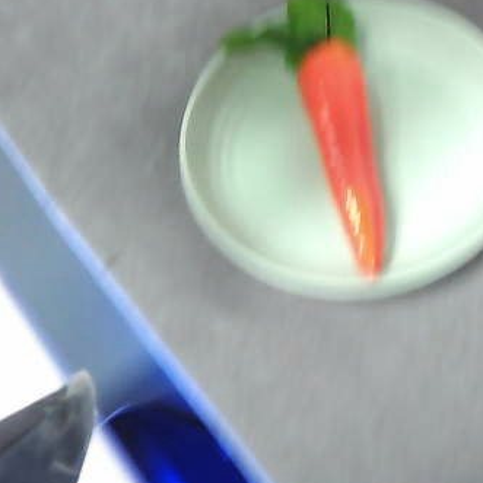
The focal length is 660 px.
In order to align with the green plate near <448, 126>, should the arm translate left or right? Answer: right
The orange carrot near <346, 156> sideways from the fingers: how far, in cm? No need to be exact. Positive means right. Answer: 2
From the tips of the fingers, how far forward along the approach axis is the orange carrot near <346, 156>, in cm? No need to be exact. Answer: 25
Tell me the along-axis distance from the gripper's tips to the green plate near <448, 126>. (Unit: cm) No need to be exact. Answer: 29
